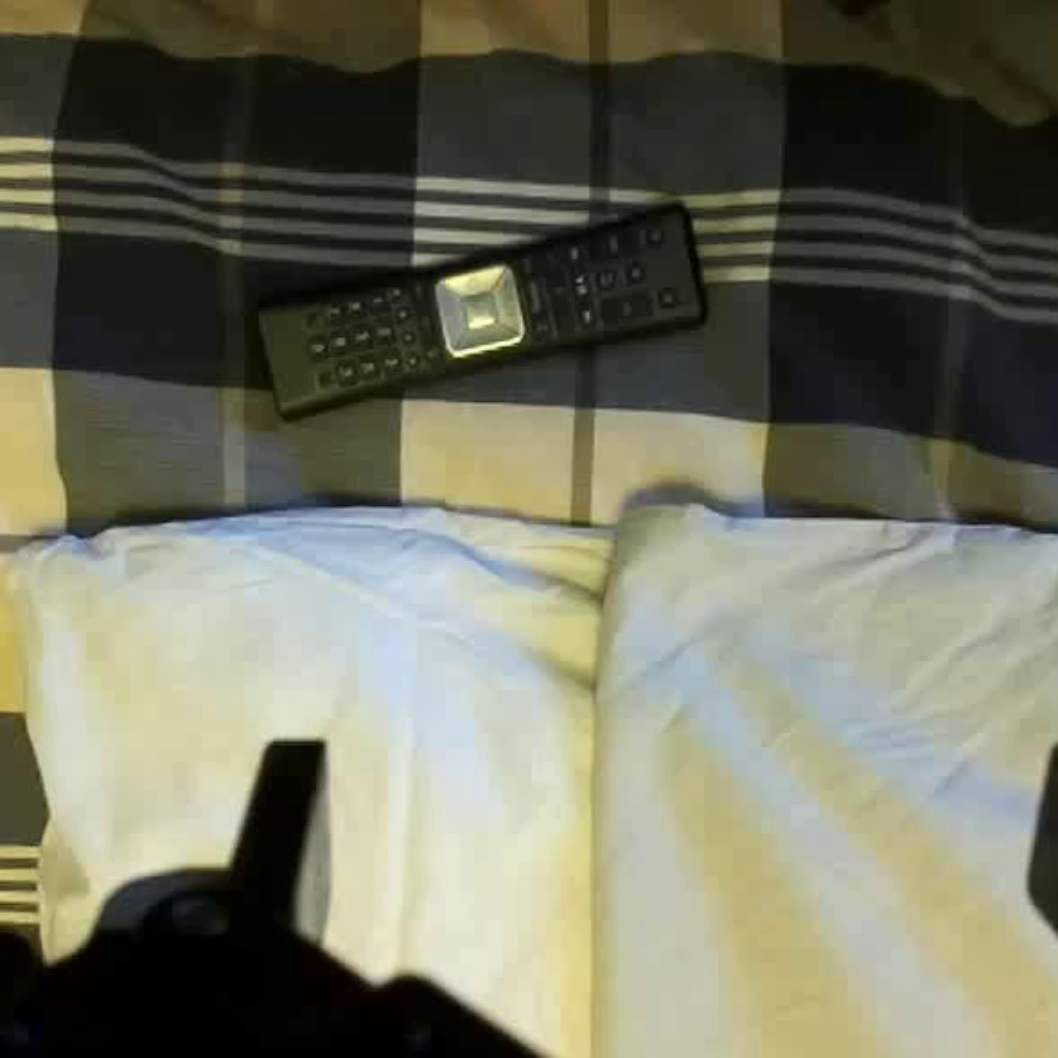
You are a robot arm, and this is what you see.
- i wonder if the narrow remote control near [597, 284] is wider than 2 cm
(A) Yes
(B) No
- A
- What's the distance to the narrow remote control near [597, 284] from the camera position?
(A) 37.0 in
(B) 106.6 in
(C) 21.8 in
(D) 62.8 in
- C
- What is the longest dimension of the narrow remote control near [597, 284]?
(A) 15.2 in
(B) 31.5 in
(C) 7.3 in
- C
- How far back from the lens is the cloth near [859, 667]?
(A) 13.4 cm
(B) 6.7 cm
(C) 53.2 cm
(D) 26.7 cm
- C
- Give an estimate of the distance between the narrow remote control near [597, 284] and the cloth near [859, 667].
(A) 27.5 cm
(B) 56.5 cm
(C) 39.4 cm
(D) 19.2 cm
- D
